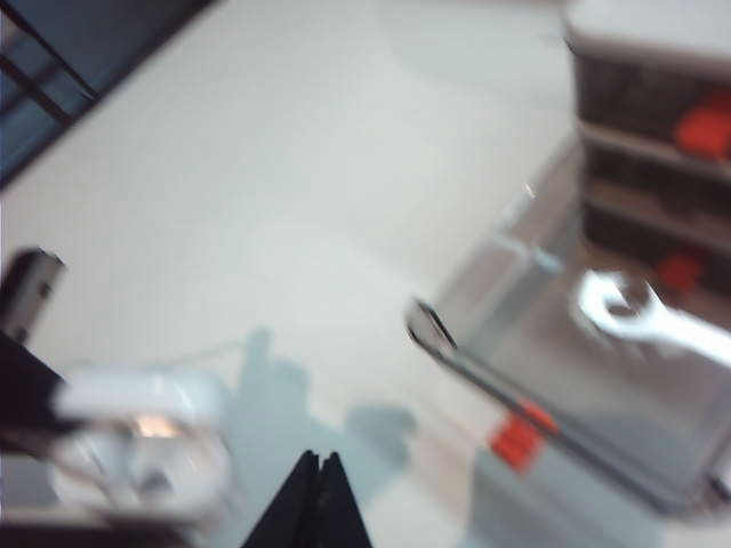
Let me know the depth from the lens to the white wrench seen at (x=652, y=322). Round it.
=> ~11 inches.
